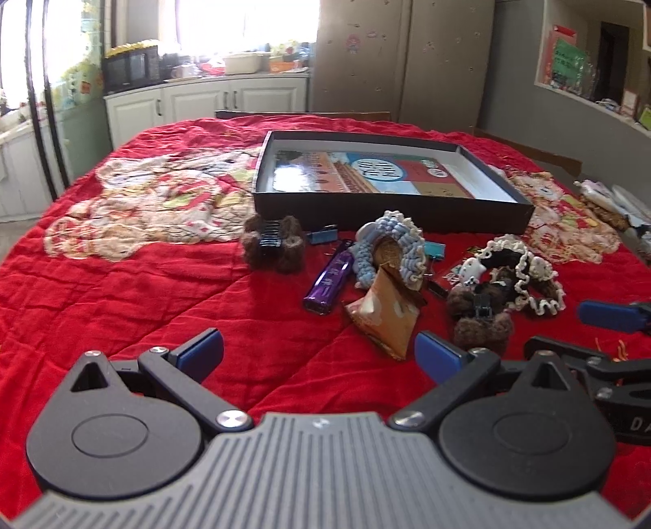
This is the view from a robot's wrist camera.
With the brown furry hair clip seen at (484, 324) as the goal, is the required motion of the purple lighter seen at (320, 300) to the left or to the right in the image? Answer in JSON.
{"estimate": "right"}
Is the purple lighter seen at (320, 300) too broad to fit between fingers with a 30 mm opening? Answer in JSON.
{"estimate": false}
